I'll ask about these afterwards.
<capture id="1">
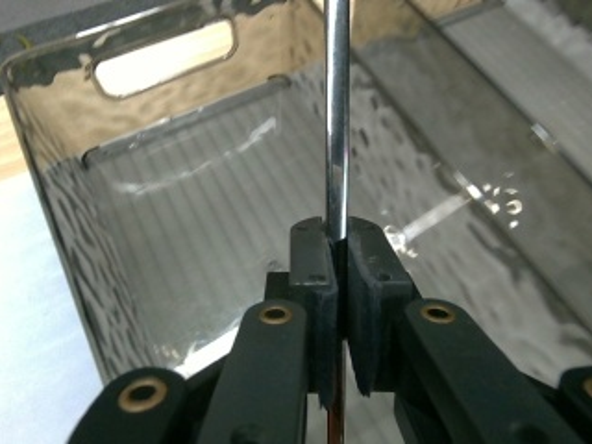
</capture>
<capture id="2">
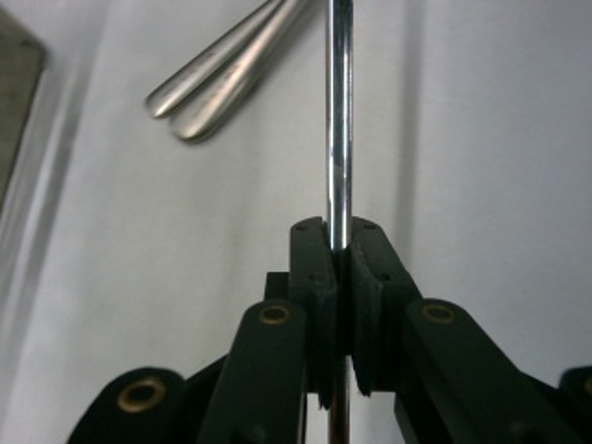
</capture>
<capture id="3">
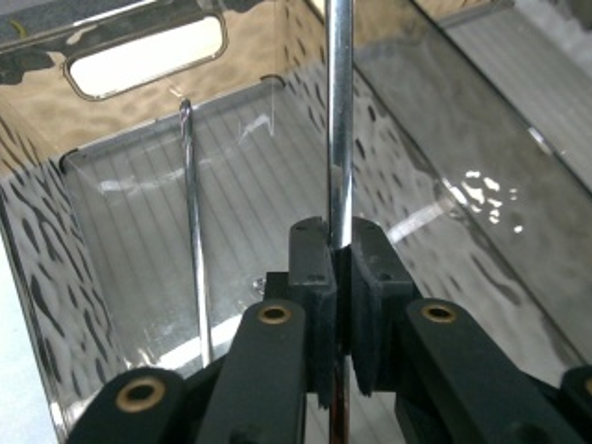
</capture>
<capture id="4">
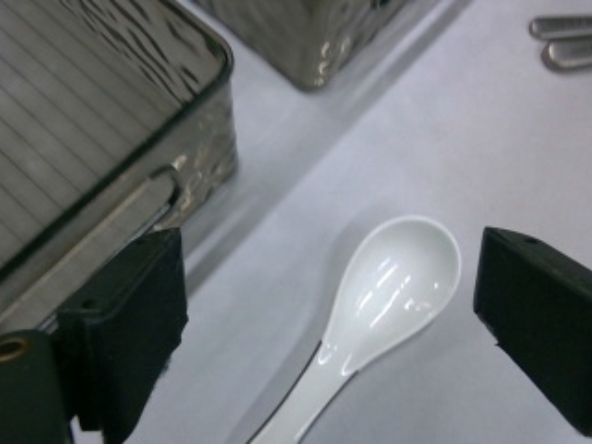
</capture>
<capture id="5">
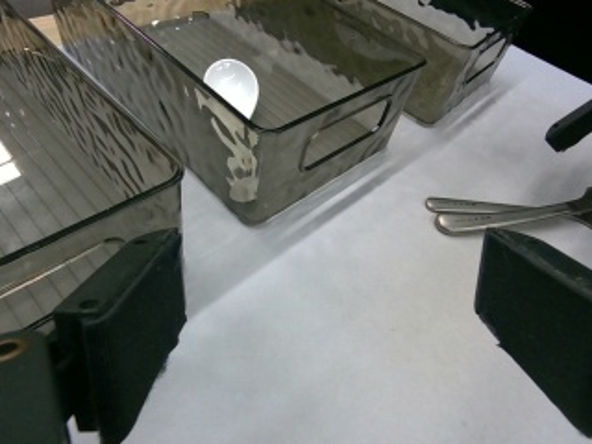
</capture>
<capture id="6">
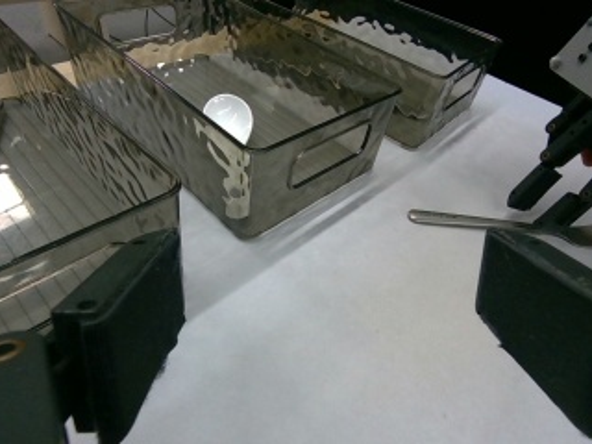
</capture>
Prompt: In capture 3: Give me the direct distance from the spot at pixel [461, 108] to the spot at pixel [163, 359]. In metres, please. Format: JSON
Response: {"result_m": 0.189}

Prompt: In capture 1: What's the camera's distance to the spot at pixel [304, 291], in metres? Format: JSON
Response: {"result_m": 0.080}

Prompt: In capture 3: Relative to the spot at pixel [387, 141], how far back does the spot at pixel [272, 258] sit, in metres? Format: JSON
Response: {"result_m": 0.036}

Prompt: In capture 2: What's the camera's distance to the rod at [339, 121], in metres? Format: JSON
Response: {"result_m": 0.088}

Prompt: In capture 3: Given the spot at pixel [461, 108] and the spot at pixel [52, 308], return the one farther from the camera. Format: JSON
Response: {"result": "spot at pixel [461, 108]"}

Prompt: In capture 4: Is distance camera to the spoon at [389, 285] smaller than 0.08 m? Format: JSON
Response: {"result": false}

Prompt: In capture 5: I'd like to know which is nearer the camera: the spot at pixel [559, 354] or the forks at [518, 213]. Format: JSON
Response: {"result": "spot at pixel [559, 354]"}

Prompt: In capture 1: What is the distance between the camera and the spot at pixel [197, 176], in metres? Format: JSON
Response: {"result_m": 0.248}

